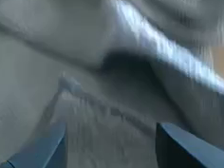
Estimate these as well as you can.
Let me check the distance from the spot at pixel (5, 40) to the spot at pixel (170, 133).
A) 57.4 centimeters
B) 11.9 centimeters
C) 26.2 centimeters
B
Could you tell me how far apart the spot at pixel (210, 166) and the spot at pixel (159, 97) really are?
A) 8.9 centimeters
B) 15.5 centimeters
A
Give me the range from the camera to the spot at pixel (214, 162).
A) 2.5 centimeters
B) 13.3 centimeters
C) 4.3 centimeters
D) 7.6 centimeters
D
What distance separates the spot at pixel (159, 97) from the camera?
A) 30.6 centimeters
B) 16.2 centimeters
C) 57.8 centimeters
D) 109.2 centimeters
B
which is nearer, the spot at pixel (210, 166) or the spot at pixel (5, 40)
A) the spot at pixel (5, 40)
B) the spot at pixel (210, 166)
B
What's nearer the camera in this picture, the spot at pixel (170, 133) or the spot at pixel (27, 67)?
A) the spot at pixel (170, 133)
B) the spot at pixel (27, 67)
A
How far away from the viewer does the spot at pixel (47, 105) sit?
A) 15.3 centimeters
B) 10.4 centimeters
A
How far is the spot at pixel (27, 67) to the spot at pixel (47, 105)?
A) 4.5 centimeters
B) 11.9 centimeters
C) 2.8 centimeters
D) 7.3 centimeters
C
